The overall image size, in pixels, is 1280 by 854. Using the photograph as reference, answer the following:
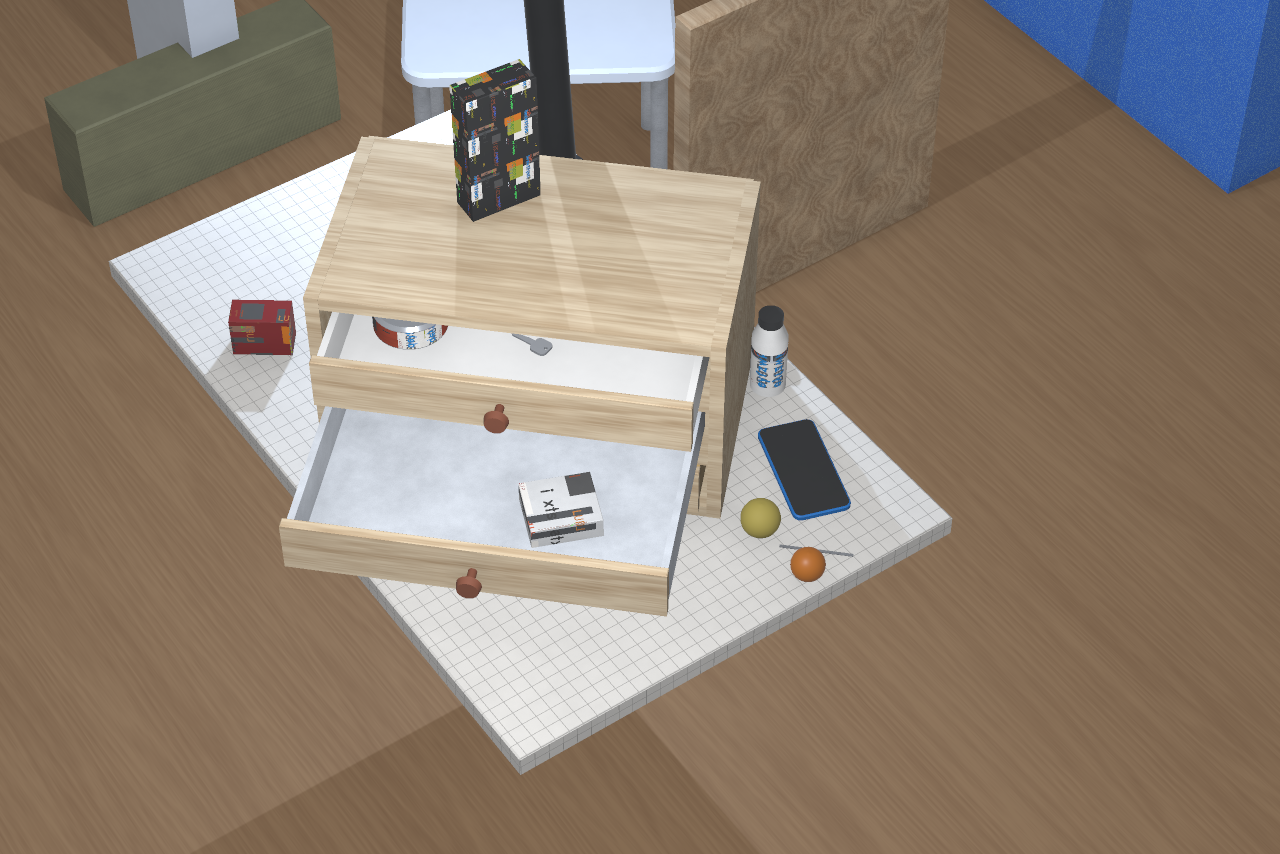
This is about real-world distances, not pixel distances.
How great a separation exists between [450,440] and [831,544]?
1.469 feet

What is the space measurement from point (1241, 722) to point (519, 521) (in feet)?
4.849

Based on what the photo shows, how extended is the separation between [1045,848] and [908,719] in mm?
288

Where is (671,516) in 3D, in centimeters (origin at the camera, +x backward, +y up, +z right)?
(-297.2, -9.8, 3.4)

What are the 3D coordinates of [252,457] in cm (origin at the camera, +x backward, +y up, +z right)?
(-434.7, -4.9, -62.1)

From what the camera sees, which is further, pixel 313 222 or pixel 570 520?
pixel 313 222

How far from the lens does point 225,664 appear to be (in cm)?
406.2

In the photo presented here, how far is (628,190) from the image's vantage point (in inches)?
121.23

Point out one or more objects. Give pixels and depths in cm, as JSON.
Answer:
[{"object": "ball", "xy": [760, 518], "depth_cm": 305.7}, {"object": "bottle", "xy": [769, 353], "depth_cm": 318.8}]

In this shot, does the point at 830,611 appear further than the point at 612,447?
Yes

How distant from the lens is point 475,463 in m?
3.025

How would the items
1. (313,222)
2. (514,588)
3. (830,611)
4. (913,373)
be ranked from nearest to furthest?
(514,588), (313,222), (830,611), (913,373)

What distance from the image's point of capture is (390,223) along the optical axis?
119.76 inches

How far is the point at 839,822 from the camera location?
3.868 metres

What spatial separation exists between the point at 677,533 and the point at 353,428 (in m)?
0.412

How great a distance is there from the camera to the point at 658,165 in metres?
4.446

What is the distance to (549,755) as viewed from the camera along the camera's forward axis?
291.1 centimetres

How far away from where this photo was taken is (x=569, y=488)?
296.3 cm
